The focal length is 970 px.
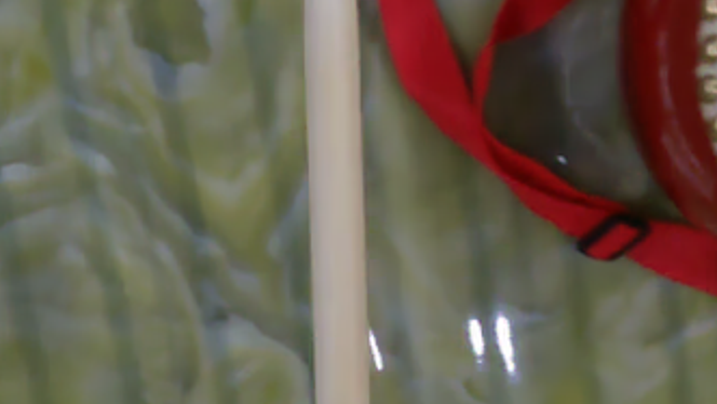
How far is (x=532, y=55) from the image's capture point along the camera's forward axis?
0.408m

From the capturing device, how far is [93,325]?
0.418m

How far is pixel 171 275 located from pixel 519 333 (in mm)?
152

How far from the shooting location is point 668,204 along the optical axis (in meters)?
0.415

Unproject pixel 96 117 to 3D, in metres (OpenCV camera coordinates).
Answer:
(-0.109, -0.035, 0.407)

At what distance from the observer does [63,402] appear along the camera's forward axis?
42.1 centimetres

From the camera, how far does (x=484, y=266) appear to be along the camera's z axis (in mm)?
419

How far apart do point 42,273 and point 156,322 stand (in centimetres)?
5.2

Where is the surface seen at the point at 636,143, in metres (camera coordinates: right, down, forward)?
(0.116, -0.024, 0.412)

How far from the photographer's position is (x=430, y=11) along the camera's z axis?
1.305 feet

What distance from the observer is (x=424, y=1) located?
39.7cm

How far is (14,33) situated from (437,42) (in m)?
0.173

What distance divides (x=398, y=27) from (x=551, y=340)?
150 millimetres

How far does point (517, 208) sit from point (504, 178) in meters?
0.027

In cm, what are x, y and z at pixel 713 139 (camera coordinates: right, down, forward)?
(11.3, -2.0, 31.2)

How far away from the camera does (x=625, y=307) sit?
1.386 feet

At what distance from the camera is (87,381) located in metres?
0.421
